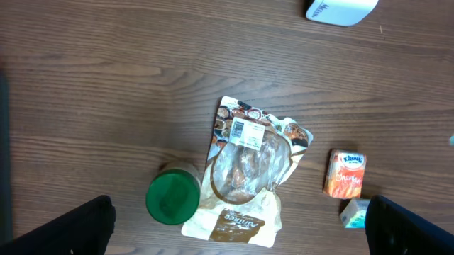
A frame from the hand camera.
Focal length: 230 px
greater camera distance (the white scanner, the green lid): the white scanner
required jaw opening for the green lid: 6.3 centimeters
